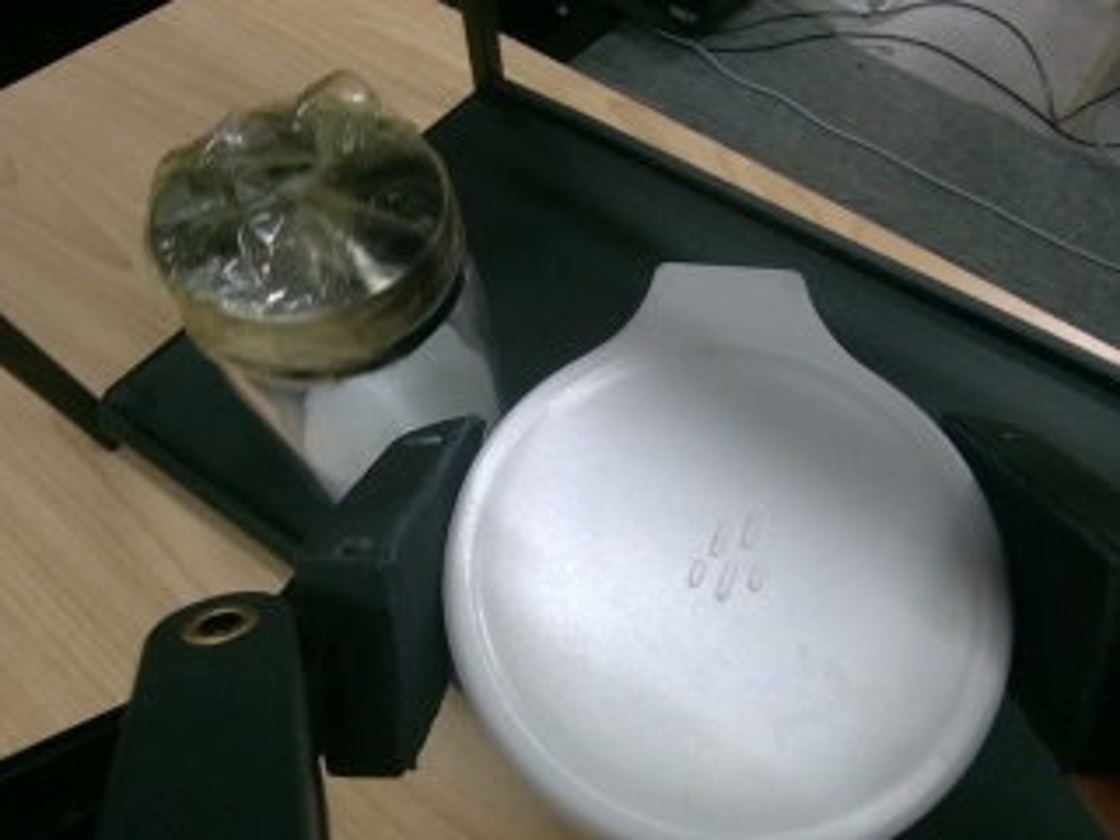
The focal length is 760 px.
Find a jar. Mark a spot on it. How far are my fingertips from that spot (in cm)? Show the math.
Where the fingertips would meet: at (705, 478), depth ~ 11.2 cm
Jar: at (306, 218), depth ~ 13.3 cm
Ahead = object depth - fingertip depth = 13.3 - 11.2 = 2.1 cm
Right of the fingertips ~ -6.9 cm
Down from the fingertips ~ -4.4 cm
Total distance = sqrt(ahead**2 + right**2 + down**2) = sqrt(2.1**2 + (-6.9)**2 + (-4.4)**2) = 8.4 cm
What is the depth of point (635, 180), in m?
0.294
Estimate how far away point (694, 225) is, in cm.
28.4
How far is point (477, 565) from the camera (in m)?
0.078
